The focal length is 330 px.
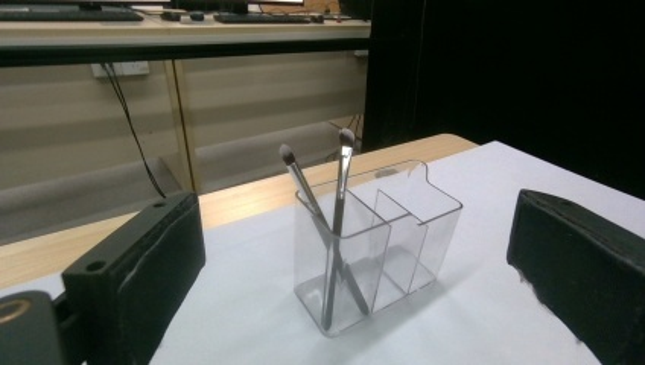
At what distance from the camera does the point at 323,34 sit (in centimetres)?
148.7

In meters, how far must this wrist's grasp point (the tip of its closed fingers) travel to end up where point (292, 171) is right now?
0.108

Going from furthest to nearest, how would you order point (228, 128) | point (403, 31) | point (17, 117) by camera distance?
point (228, 128)
point (403, 31)
point (17, 117)

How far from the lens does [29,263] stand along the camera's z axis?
12.69 inches

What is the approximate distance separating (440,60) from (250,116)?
861 millimetres

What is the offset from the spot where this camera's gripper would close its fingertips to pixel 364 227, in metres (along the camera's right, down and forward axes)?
(0.021, 0.026, 0.132)

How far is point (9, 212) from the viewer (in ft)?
4.233

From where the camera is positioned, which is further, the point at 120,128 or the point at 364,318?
the point at 120,128

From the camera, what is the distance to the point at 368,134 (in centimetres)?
150.6

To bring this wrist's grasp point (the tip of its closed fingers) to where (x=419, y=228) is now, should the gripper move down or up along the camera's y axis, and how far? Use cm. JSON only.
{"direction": "down", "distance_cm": 2.7}

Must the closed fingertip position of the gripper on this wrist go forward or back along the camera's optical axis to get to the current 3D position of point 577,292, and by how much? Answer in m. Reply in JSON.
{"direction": "back", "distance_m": 0.042}

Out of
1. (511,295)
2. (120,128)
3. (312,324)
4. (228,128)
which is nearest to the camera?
(312,324)

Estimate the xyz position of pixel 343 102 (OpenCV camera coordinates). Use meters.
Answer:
(0.111, -0.449, 1.855)

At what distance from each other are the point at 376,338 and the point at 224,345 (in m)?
0.115

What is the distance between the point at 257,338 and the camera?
248 mm

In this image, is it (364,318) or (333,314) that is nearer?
(333,314)

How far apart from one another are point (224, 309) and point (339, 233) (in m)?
0.114

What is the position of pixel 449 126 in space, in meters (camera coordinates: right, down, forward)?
(0.518, -0.228, 1.351)

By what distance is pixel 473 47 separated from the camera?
1.164 metres

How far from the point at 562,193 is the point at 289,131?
1.697 metres

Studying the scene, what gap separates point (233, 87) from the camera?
1435mm

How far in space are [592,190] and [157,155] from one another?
1.406 metres

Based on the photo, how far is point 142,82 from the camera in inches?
47.50

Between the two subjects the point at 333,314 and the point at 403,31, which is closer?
the point at 333,314

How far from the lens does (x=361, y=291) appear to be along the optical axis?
0.241 m

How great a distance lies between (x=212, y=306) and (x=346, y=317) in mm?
110

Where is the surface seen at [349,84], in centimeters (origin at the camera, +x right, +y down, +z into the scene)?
(14.2, -54.1, 182.0)
